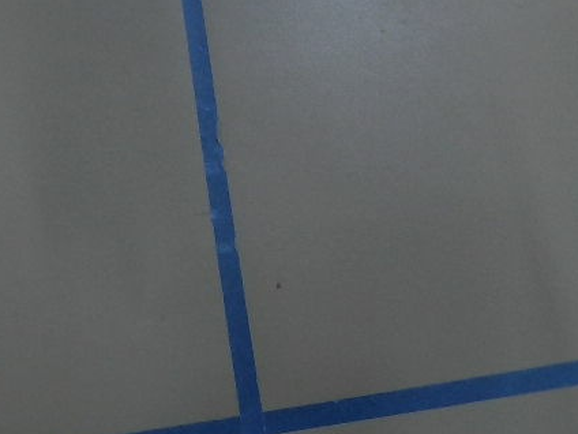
(1) depth of pixel 577,52
[centimeters] Roughly is fine. Return JSON.
Solution: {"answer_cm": 29}
(2) Estimate the distance from the camera to pixel 300,254. [centimeters] Roughly is fine. Return JSON.
Solution: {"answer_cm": 29}
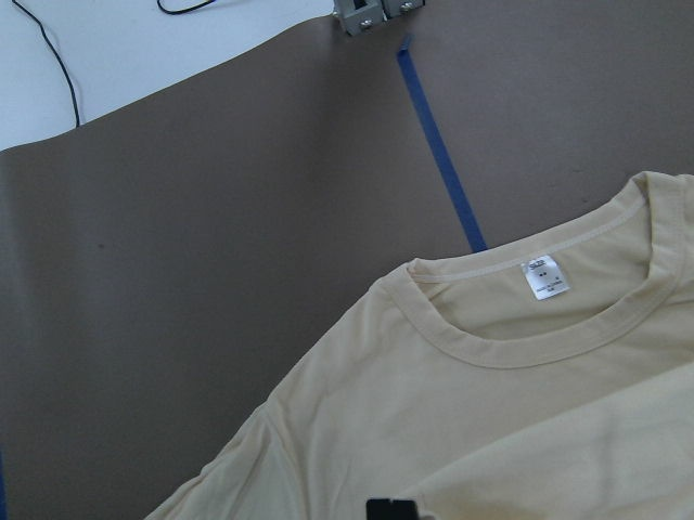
(3) depth of pixel 459,41
[centimeters] Roughly is fine. Return JSON.
Solution: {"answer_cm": 38}
(4) Estimate the distance from the camera to pixel 620,211. [centimeters] Roughly is fine. Return JSON.
Solution: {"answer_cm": 32}
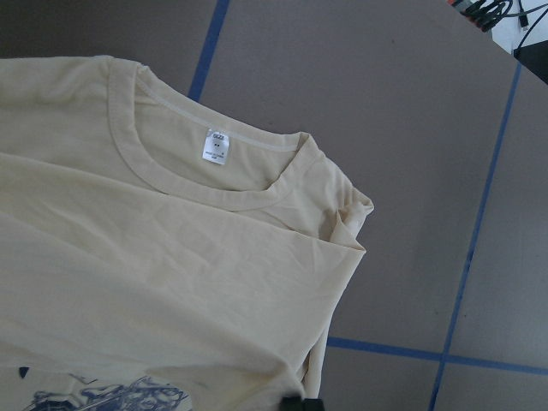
(5) depth of pixel 17,395
[centimeters] Roughly is fine. Return JSON.
Solution: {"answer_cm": 28}
(6) Estimate the distance from the camera to pixel 83,296. [centimeters] Roughly is fine. Return JSON.
Solution: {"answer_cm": 19}
